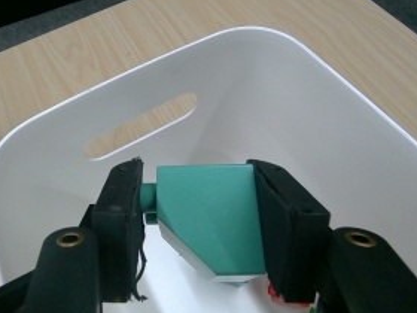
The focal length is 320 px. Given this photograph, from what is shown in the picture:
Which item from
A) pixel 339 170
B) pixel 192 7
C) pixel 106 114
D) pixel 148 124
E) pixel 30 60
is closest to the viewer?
pixel 106 114

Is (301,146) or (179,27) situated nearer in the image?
(301,146)

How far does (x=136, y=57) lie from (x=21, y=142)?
245 millimetres

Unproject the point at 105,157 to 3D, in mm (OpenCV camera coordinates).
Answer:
(-70, 0, 212)

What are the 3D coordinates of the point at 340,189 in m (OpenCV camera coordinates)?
(0.082, 0.021, 0.215)

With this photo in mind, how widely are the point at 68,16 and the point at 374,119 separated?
1.234 metres

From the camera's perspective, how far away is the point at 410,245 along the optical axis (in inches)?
7.36

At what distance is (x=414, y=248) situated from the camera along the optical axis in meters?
0.185

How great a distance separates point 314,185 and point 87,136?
157 millimetres

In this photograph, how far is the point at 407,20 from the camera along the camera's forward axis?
130.3 cm

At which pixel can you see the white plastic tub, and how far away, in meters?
[363,127], 0.174 meters

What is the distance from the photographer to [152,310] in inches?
9.61

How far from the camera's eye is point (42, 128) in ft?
0.524

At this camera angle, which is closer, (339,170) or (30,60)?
(339,170)

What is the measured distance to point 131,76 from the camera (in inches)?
6.75

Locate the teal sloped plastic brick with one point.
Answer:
[211,215]

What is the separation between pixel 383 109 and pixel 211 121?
0.660 feet

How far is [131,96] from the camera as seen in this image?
182mm

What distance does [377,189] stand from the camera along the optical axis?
189mm
